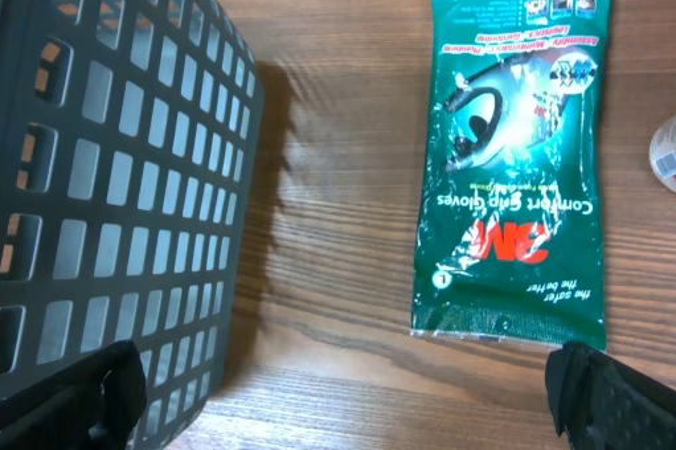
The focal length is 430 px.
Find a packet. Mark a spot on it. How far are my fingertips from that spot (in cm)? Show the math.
Where the fingertips would meet: at (347, 365), depth ≈ 9.5 cm
Packet: at (511, 236), depth ≈ 33.1 cm
Forward = object depth - fingertip depth = 33.1 - 9.5 = 23.6 cm
Right of the fingertips ≈ 12.4 cm
Down from the fingertips ≈ -1.6 cm
Distance = √(forward² + right² + down²) = √(23.6² + 12.4² + (-1.6)²) = 26.7 cm
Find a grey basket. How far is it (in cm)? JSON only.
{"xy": [99, 111], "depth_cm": 19.7}
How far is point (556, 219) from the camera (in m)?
0.322
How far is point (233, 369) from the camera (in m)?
0.393
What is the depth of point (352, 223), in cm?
38.1
